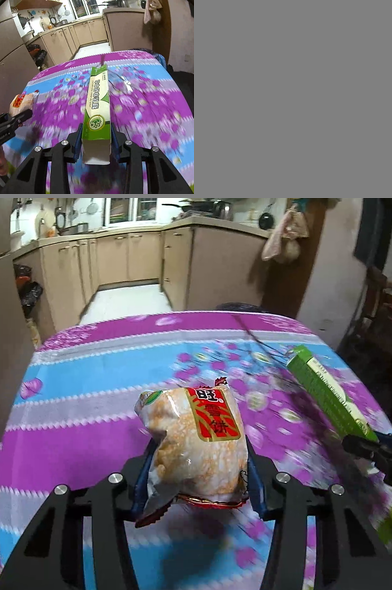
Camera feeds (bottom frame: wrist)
The snack packet at (195, 439) lies at a distance from the tablecloth at (89, 382) of about 19.6 centimeters.
The spot at (110, 400) and the spot at (335, 311) sit about 150.1 centimeters from each other.
Taking depth into account, the spot at (39, 367) and the spot at (362, 357) are 211.6 centimeters apart.
The scene depth at the snack packet at (195, 439) is 8.8 centimeters.
The distance from the camera to the tablecloth at (89, 382) comes out to 22.2 centimeters.
A string stretched from the spot at (219, 256) to the spot at (242, 533) would measure 118.3 centimeters.
The distance from the camera to the spot at (362, 357) exceeds that to the spot at (242, 533) by 114.7 centimeters.
